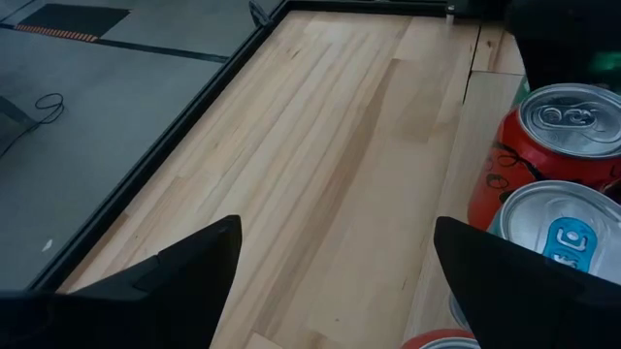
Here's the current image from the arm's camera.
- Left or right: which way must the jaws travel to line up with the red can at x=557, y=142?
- Hmm, right.
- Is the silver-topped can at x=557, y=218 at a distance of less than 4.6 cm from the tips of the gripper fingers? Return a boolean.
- False
